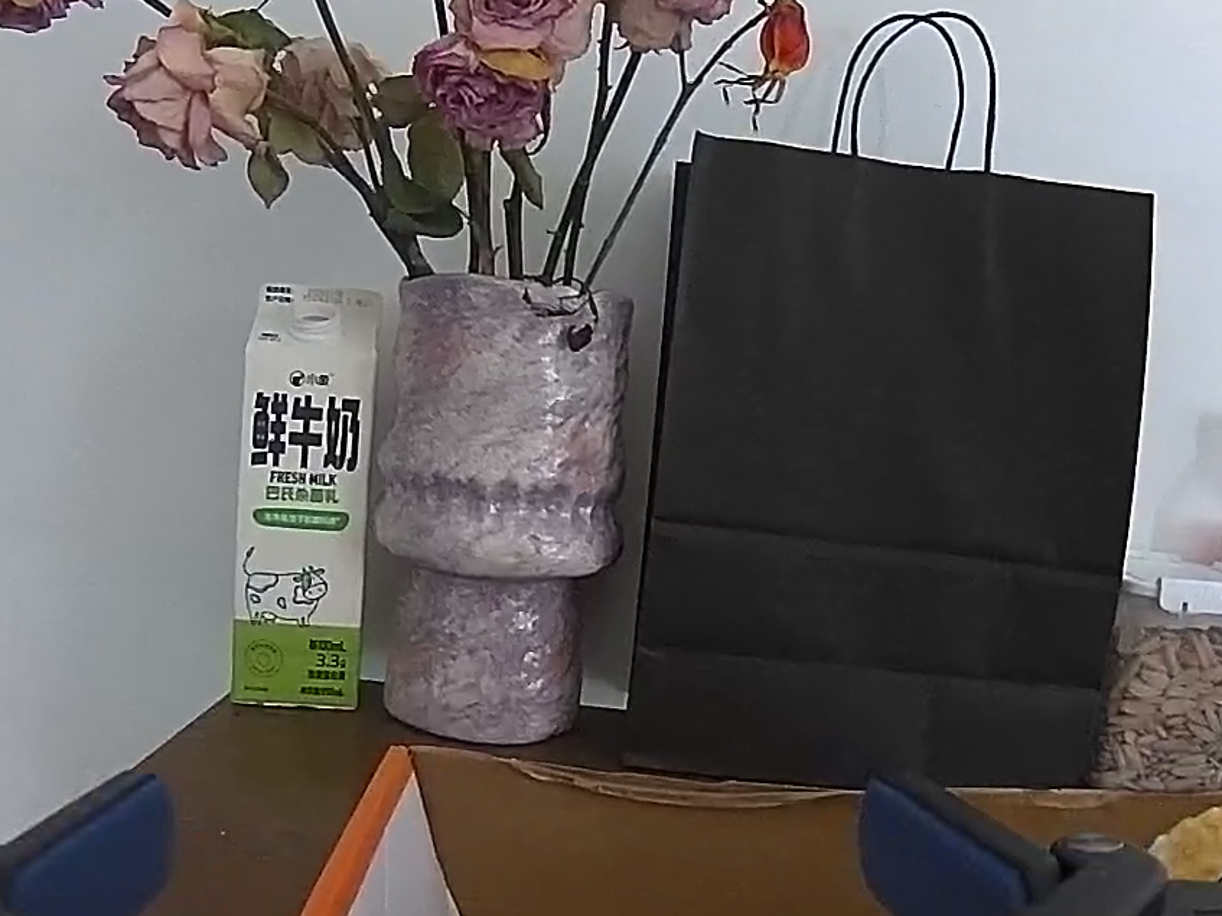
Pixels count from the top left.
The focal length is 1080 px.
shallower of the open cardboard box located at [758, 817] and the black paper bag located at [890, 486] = open cardboard box
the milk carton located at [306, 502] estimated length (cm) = 23
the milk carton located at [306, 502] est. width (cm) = 7
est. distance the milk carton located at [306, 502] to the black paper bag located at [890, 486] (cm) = 31
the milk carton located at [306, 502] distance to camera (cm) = 58
